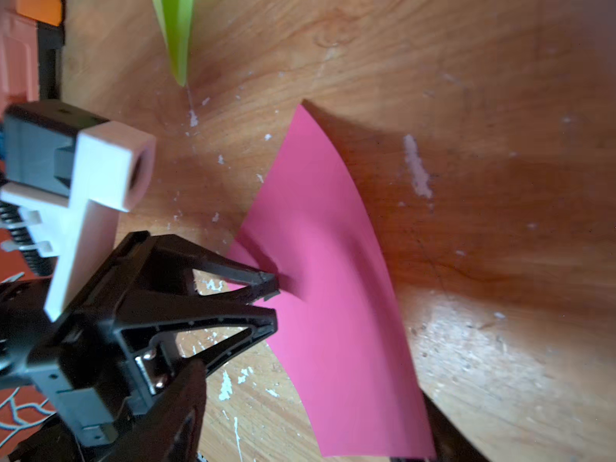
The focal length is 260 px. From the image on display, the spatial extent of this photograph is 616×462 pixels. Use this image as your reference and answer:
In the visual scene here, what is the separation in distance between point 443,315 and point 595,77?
9.4 centimetres

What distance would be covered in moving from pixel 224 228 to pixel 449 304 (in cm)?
16.0

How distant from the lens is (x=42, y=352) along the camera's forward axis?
0.330 ft

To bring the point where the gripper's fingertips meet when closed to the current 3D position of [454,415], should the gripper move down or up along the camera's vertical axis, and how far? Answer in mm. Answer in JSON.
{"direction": "down", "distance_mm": 34}

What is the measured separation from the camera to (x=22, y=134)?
9.9cm

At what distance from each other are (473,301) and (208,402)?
0.911 ft

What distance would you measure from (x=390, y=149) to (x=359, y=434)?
0.157 metres

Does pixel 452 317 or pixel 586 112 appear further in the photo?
pixel 452 317

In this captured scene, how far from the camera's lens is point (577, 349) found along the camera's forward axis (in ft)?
0.331

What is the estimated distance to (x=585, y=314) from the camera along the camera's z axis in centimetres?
9.8

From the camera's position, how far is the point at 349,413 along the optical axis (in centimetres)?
16.3

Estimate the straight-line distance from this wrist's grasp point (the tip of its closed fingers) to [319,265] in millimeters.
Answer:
68

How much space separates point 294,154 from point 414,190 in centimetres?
7.1

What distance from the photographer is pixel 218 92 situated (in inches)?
7.21

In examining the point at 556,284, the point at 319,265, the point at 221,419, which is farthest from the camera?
the point at 221,419

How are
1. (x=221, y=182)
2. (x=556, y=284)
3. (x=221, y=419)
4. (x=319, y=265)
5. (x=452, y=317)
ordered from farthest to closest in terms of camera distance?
(x=221, y=419) > (x=221, y=182) > (x=319, y=265) > (x=452, y=317) > (x=556, y=284)

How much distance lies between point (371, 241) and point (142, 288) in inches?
4.92

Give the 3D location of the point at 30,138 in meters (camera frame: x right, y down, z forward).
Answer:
(-0.116, -0.036, 0.100)

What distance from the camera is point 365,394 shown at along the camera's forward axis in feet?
0.507

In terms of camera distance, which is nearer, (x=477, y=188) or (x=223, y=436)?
(x=477, y=188)

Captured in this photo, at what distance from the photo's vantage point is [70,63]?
0.332m

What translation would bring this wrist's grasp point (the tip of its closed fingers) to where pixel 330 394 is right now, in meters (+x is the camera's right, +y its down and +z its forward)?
(0.019, 0.049, 0.073)

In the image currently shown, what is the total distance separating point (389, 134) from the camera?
0.124 m

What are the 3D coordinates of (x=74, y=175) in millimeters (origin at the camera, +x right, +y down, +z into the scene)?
(-99, -22, 103)

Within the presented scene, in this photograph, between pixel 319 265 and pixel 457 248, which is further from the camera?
pixel 319 265

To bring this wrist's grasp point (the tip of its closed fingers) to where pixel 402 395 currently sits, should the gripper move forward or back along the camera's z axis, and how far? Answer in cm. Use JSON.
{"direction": "back", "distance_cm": 1.8}

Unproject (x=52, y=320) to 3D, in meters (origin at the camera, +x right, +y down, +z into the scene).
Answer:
(-0.119, 0.039, 0.114)
